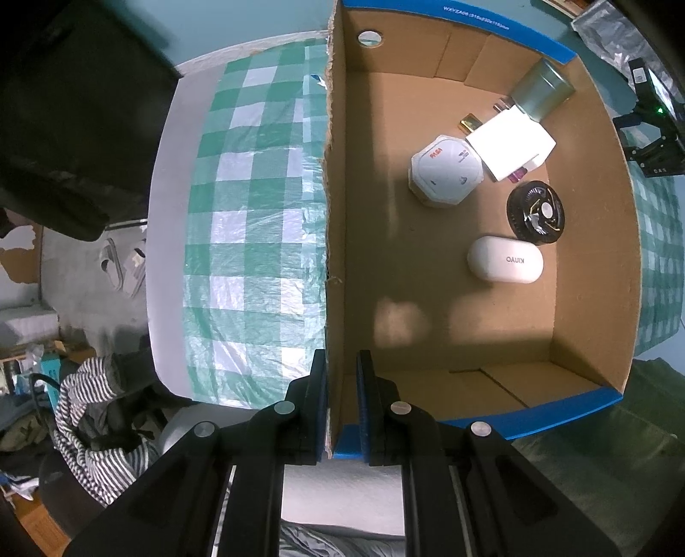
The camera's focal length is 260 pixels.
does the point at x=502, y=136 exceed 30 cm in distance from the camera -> No
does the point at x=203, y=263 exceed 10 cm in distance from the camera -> Yes
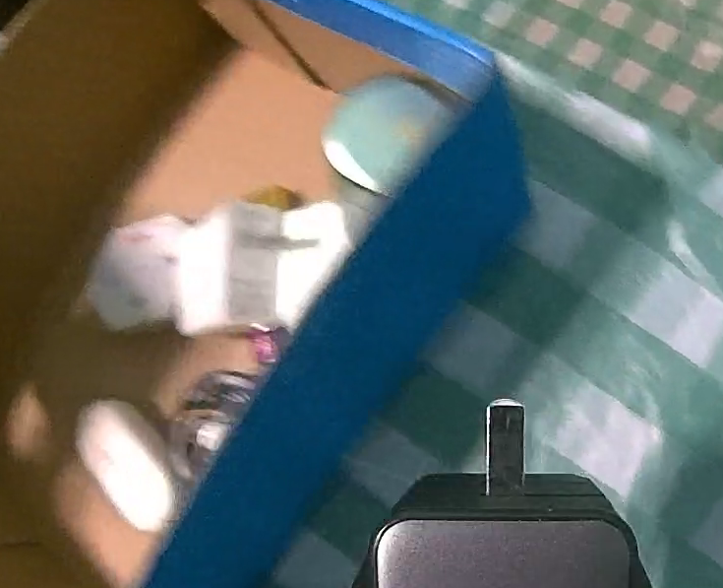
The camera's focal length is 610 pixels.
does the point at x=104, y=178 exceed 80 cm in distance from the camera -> No
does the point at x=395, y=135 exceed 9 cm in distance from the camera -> Yes
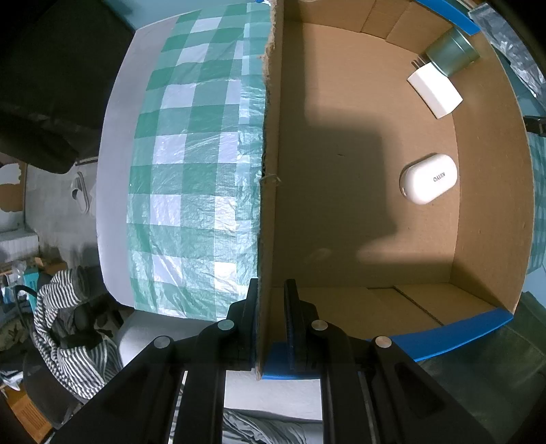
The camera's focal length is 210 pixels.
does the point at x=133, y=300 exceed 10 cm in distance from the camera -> Yes
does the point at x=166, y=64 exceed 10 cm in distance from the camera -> Yes
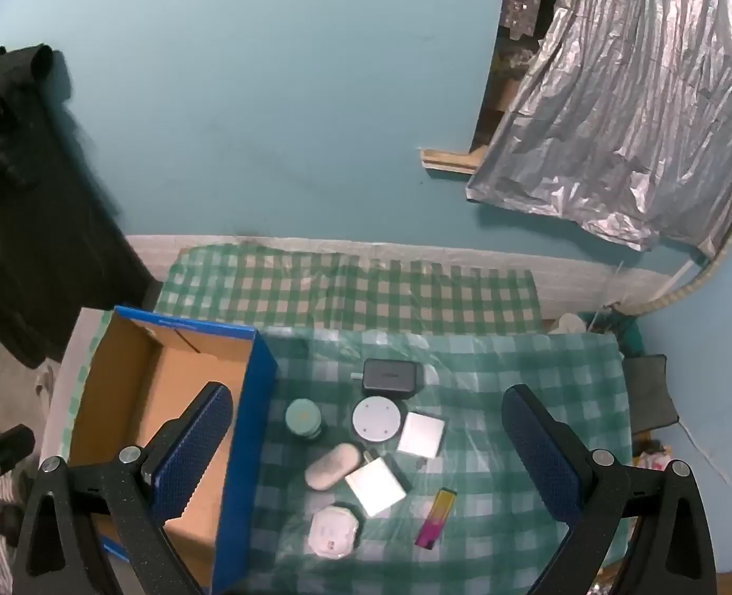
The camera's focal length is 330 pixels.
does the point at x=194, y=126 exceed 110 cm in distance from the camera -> No
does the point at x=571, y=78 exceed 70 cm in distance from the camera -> No
